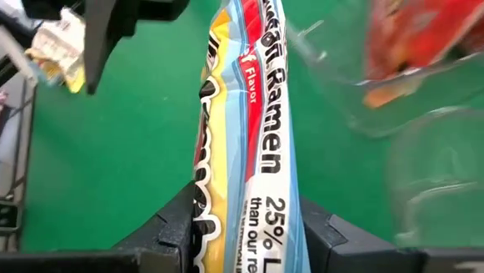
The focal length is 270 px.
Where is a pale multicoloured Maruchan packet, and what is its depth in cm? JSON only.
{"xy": [251, 264], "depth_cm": 5.7}
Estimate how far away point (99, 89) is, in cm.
46.3
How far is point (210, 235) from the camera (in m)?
0.067
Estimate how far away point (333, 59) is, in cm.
27.0
